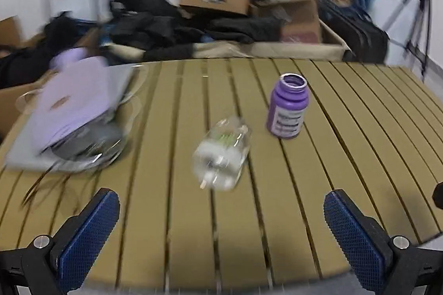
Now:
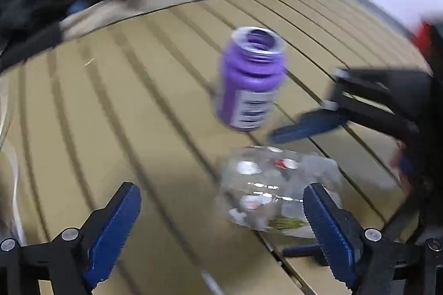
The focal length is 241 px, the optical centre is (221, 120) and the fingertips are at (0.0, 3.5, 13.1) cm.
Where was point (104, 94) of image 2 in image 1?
[206, 95]
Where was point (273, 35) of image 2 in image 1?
[306, 81]
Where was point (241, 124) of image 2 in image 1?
[275, 131]
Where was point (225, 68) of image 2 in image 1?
[273, 92]
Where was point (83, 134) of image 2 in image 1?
[186, 111]
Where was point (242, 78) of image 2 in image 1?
[279, 99]
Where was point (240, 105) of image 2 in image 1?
[276, 117]
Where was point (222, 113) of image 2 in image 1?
[268, 123]
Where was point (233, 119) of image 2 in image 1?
[272, 127]
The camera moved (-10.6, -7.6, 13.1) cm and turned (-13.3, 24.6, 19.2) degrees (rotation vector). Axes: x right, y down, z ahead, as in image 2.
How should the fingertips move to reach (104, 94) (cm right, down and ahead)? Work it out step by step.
Same point in image 1: (206, 95)
Lens distortion: large, but it mostly cancels out here
Without the rotation = (206, 95) rotated by (13.3, -24.6, -19.2) degrees = (69, 56)
Shift in y = 56 - 94 = -38 px
Pixels from centre = 56 - 120 = -64 px
Depth = (focal length × move down - pixels from centre × move ahead) / shift = (241 × (-7.6) - (-64) × 13.1) / (-38) = (-1831.6 - (-838.4)) / (-38) = -993.2 / (-38) = 26.1 cm
Right of the camera ≈ -13.9 cm
Down from the camera ≈ -3.1 cm
From the fingertips = (right, down, depth) - fingertips = (-13.9, -3.1, 26.1) - (0.0, 3.5, 13.1) = (-13.9, -6.6, 13.0) cm
Between the fingers? no
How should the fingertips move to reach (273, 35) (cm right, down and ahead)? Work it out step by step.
Same point in image 1: (306, 81)
Lens distortion: small
Without the rotation = (306, 81) rotated by (13.3, -24.6, -19.2) degrees = (175, 14)
Shift in x = 175 - 273 = -98 px
Pixels from centre = 175 - 221 = -46 px
Depth = (focal length × move right - pixels from centre × move ahead) / shift = (241 × (-10.6) - (-46) × 13.1) / (-98) = (-2554.6 - (-602.6)) / (-98) = -1952 / (-98) = 19.9 cm
Right of the camera ≈ 4.6 cm
Down from the camera ≈ -7.5 cm
From the fingertips = (right, down, depth) - fingertips = (4.6, -7.5, 19.9) - (0.0, 3.5, 13.1) = (4.6, -11.0, 6.8) cm
Between the fingers? no
